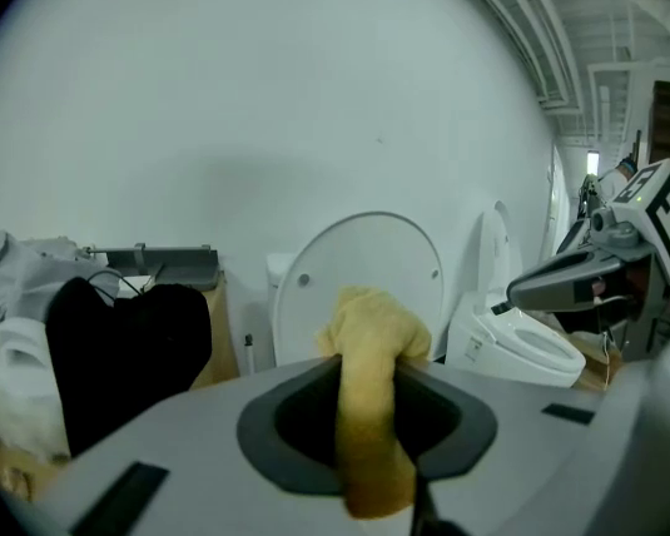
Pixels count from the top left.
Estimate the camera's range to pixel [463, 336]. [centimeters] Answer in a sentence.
It's roughly 73.9 cm from the lens.
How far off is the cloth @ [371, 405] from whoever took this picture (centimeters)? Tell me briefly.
Roughly 8.6 cm.
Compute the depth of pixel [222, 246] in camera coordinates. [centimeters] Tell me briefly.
Roughly 42.2 cm.
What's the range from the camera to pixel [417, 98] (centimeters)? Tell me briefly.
About 47.7 cm from the camera.
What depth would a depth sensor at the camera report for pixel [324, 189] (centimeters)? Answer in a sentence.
I'd estimate 47.4 cm.
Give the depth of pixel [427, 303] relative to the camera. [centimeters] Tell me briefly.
Estimated at 37.1 cm.
